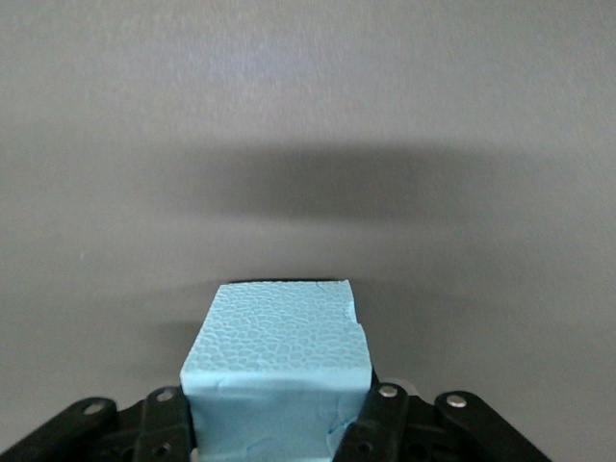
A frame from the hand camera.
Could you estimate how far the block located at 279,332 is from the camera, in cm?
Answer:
12.7 cm
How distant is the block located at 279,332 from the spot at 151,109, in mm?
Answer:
95 mm
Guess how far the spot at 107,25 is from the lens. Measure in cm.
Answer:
13.0 cm
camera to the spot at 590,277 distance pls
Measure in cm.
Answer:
16.3 cm
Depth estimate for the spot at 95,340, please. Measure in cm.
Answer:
16.9 cm
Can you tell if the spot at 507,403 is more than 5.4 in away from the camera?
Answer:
yes
